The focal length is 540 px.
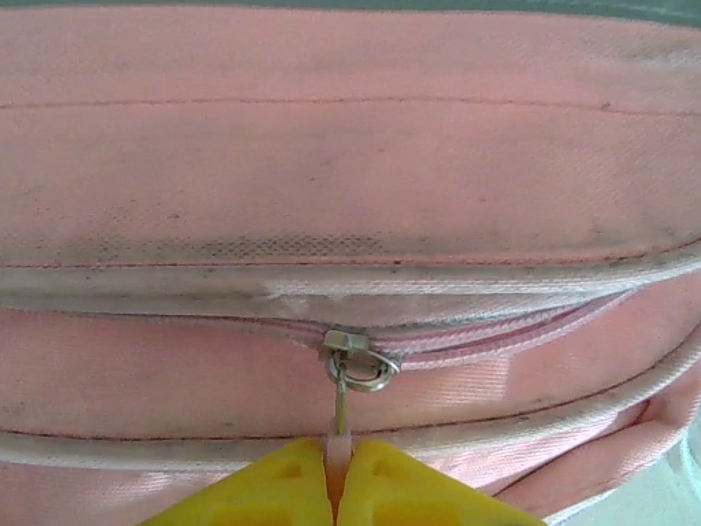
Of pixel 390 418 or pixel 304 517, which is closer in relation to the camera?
pixel 304 517

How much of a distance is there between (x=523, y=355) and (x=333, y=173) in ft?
0.17

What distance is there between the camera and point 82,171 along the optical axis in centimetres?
9.6

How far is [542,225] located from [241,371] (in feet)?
0.20

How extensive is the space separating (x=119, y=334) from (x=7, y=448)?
0.103ft

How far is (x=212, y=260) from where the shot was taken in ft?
0.29

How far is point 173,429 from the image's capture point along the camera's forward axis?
0.10 meters

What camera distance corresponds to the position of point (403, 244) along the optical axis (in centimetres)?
9.1

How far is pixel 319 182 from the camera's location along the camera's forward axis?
0.314 ft

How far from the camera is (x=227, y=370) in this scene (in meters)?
0.10

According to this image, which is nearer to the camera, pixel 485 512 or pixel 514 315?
pixel 485 512

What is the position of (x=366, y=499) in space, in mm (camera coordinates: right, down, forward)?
(2, 31, 70)

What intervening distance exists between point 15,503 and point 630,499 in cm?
24.0

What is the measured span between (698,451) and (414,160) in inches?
9.43

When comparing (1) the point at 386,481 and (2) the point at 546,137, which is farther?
(2) the point at 546,137

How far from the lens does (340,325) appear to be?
3.68 inches

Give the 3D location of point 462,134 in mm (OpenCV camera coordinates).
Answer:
(21, -24, 102)

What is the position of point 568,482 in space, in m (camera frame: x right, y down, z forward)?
(0.057, 0.058, 0.142)

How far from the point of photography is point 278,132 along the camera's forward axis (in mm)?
101

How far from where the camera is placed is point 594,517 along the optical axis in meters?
0.23

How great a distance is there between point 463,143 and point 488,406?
5.2 centimetres
